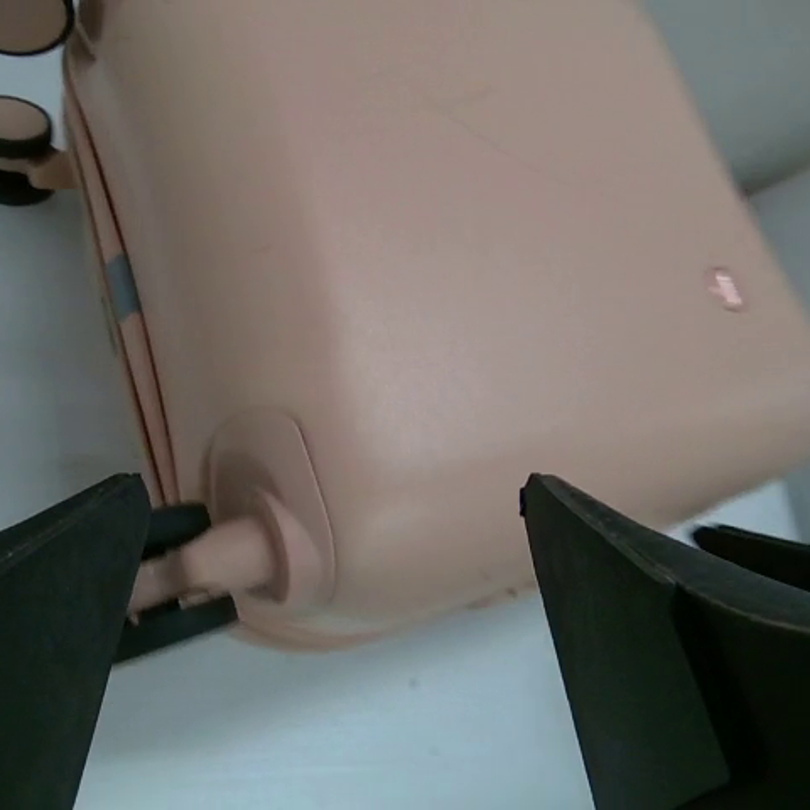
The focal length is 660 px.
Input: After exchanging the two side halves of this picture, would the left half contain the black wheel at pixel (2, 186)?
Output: no
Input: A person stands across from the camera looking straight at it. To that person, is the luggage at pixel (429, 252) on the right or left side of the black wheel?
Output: left
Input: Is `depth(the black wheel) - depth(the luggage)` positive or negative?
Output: positive
